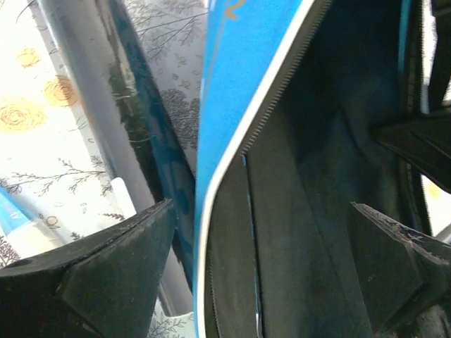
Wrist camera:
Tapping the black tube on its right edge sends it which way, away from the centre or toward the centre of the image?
away from the centre

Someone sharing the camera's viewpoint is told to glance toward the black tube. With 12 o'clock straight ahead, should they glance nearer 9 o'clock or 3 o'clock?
9 o'clock

